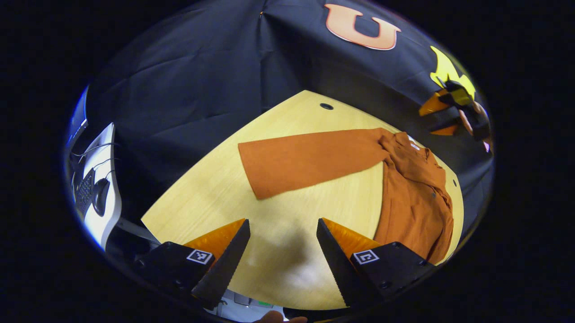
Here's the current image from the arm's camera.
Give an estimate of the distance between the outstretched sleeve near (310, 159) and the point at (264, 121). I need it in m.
0.171 metres
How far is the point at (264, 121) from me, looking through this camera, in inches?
13.8 inches
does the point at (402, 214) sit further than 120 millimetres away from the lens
Yes
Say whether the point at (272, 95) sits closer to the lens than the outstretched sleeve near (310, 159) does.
No
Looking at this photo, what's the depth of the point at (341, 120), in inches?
16.7 inches
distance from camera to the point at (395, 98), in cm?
38.5 centimetres
